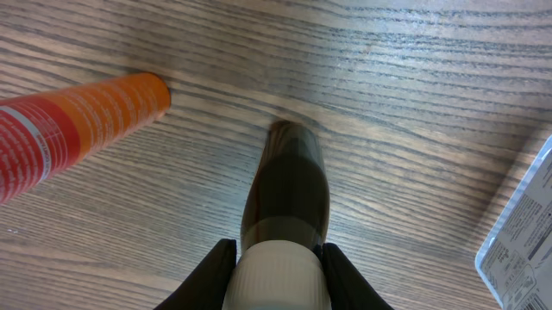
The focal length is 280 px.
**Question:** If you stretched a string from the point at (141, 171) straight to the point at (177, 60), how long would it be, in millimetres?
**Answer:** Around 78 mm.

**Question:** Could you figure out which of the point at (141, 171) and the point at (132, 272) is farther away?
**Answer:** The point at (132, 272).

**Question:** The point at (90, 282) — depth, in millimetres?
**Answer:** Around 230 mm.

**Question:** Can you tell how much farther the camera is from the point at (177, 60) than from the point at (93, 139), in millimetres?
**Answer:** Around 52 mm.

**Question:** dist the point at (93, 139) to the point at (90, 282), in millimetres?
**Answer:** Around 190 mm.

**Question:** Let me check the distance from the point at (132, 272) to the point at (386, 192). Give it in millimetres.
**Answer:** Around 201 mm.

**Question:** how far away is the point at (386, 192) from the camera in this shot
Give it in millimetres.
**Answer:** Around 173 mm.

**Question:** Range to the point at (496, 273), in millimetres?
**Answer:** Around 161 mm.

